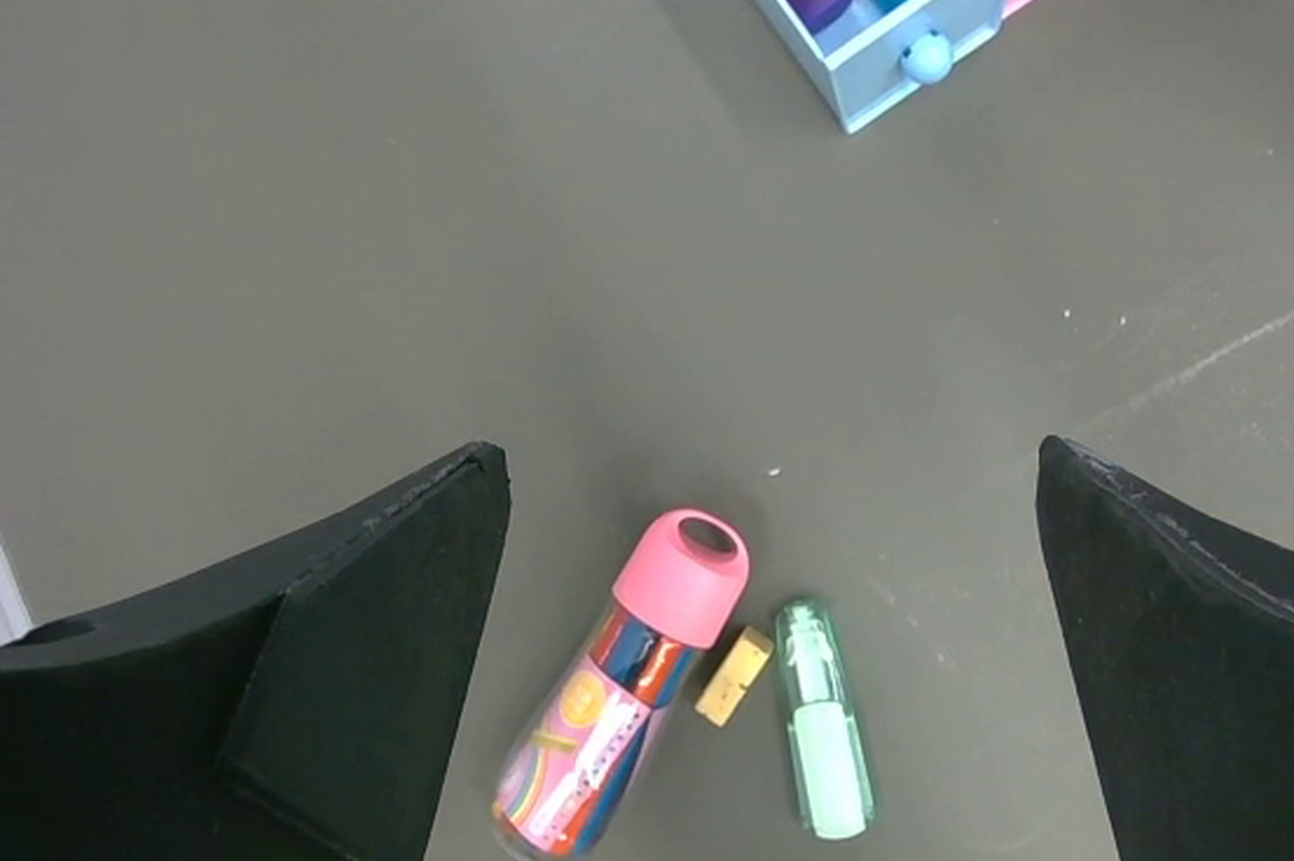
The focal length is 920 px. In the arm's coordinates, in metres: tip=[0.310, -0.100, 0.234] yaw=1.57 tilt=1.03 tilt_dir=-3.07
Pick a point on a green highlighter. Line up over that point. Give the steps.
Green highlighter: pixel (834, 789)
Spot straight below the gripper: (840, 480)
Offset right in the picture ≈ -0.003 m
Offset up in the picture ≈ -0.112 m
Picture right, in the arm's axes = (cos(yaw), sin(yaw)) = (cos(1.57), sin(1.57)) = (0.001, 1.000)
Picture up, in the arm's axes = (-sin(yaw), cos(yaw)) = (-1.000, 0.001)
Move = offset right · picture right + offset up · picture up = -0.003 · (0.001, 1.000) + (-0.112) · (-1.000, 0.001) = (0.112, -0.003) m
Goal = tip + move = (0.310, -0.100) + (0.112, -0.003) = (0.422, -0.103) m
Distance to move = √(0.112² + (-0.003)²) = 0.112 m
Lined up to begin with (within 0.02 m)? 0.112 ≥ 0.02, so no
